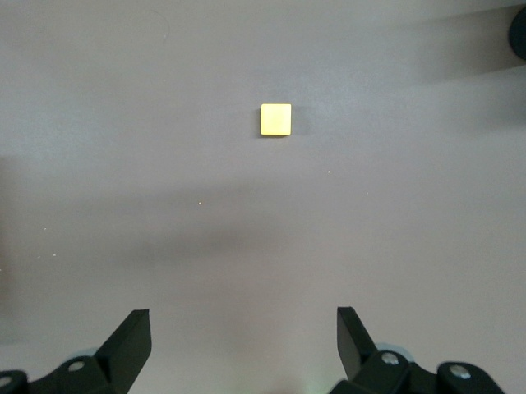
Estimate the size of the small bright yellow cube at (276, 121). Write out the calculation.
Physical span ≈ 5.1 cm
Edge pixels: (276, 103), (276, 135)
Apparent span = 135 − 103 = 32 px
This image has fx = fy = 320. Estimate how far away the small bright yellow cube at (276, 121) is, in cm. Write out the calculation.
Depth = focal length × physical span / apparent span = 320 × 5.1 / 32 = 51.0 cm
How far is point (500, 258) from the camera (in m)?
0.60
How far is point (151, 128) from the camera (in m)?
0.58
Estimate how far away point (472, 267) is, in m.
0.61
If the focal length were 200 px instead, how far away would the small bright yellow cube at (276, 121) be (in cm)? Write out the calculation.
Depth = focal length × physical span / apparent span = 200 × 5.1 / 32 = 31.9 cm
